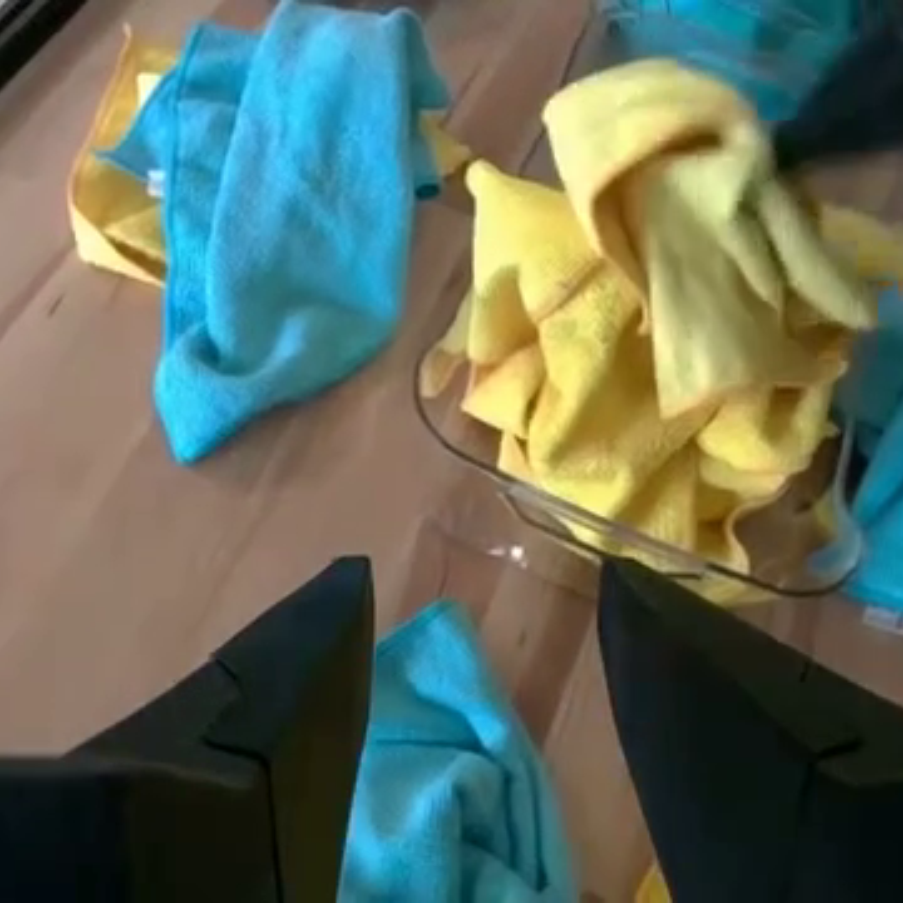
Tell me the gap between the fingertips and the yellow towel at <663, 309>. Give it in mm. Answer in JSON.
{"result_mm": 221}
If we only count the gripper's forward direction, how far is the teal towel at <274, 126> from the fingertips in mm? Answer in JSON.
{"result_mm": 337}
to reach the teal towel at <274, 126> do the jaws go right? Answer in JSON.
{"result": false}
